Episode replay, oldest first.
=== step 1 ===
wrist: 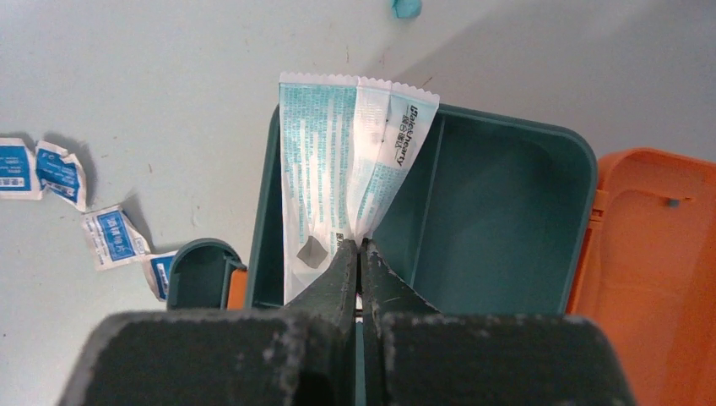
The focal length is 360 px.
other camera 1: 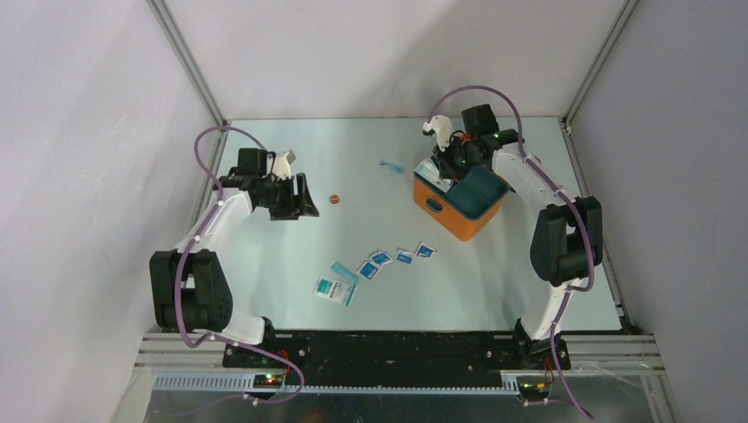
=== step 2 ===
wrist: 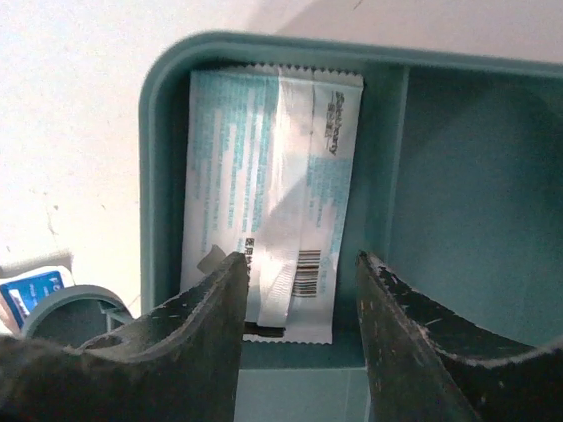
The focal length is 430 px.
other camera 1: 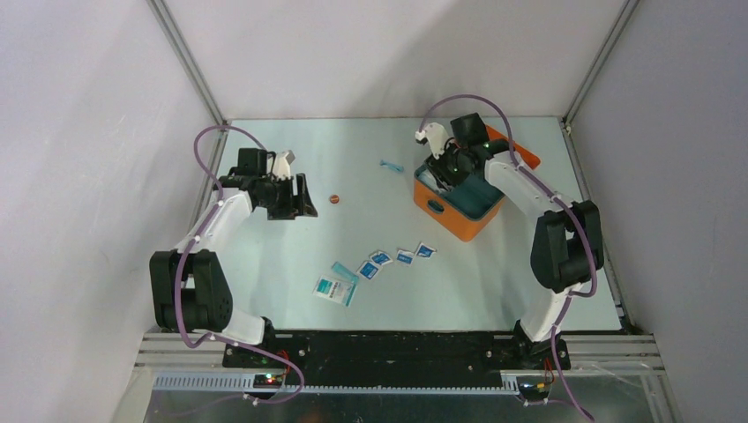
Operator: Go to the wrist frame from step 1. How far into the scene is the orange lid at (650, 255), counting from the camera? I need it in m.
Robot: ~0.238 m
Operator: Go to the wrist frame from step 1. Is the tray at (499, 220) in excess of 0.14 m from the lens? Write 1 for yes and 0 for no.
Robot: 1
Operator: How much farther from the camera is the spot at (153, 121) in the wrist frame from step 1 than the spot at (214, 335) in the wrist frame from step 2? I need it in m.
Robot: 0.193 m
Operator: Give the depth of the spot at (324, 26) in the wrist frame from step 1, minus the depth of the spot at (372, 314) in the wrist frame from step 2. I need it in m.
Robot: 0.171 m
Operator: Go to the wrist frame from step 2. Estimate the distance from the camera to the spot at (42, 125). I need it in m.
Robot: ~0.245 m
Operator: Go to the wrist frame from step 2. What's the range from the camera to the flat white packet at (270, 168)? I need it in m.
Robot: ~0.142 m
